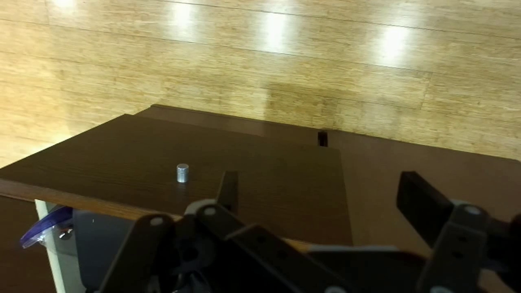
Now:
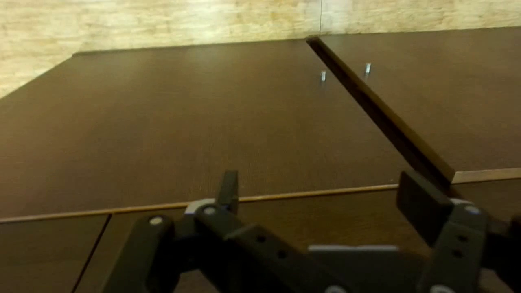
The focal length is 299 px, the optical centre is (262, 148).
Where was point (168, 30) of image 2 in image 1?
[219, 102]
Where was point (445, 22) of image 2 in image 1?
[440, 142]
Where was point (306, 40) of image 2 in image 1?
[319, 130]
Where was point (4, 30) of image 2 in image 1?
[114, 81]
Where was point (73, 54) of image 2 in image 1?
[151, 105]
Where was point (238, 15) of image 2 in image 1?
[271, 103]
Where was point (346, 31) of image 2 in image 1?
[353, 130]
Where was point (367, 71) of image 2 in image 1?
hidden
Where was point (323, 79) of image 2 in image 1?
hidden
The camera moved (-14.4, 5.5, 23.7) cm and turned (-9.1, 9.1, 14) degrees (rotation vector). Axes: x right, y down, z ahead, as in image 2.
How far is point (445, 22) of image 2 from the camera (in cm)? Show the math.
Same point in image 1: (440, 142)
Lens distortion: small
Corrected for the turn = (440, 142) rotated by (9.1, -9.1, -14) degrees = (373, 61)
Shift in x = 373 − 445 = -72 px
Pixels from centre = 373 − 262 = 111 px
Depth = (focal length × move right − pixels from centre × move ahead) / shift = (299 × (-14.4) − 111 × 23.7) / (-72) = (-4305.6 − 2630.7) / (-72) = -6936.3 / (-72) = 96.3 cm
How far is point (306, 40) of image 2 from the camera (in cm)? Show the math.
Same point in image 1: (319, 130)
Lens distortion: small
Corrected for the turn = (319, 130) rotated by (9.1, -9.1, -14) degrees = (260, 75)
Shift in x = 260 − 306 = -46 px
Pixels from centre = 260 − 262 = -2 px
Depth = (focal length × move right − pixels from centre × move ahead) / shift = (299 × (-14.4) − (-2) × 23.7) / (-46) = (-4305.6 − (-47.4)) / (-46) = -4258.2 / (-46) = 92.6 cm
